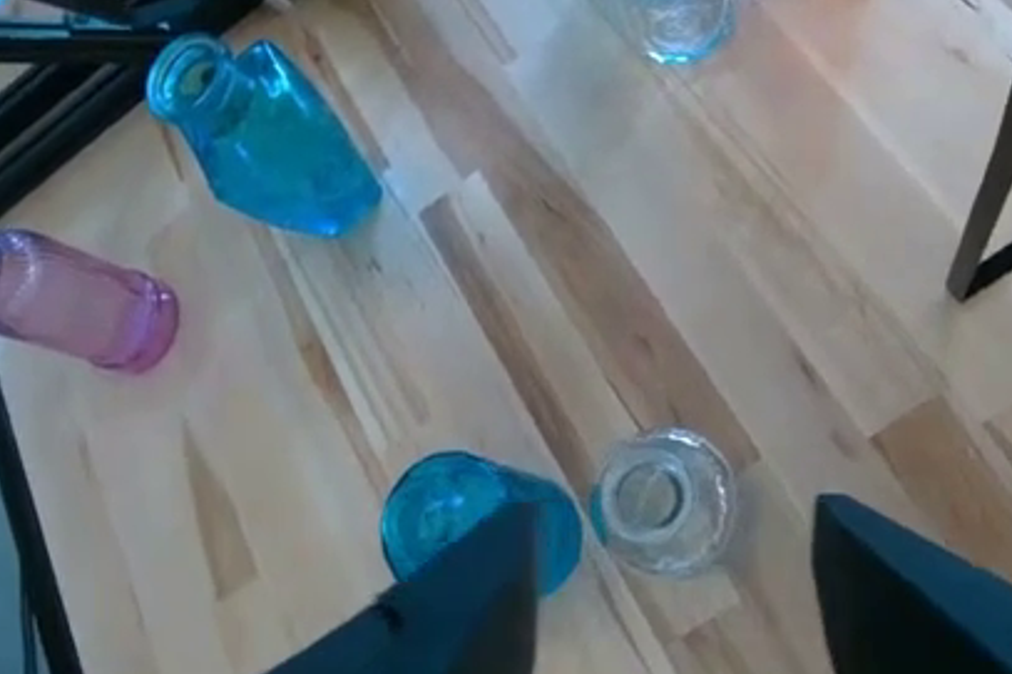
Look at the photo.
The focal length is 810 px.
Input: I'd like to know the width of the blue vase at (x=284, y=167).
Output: 2.8 in.
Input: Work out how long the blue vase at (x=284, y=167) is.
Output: 4.9 in.
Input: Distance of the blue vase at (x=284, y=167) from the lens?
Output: 16.3 in.
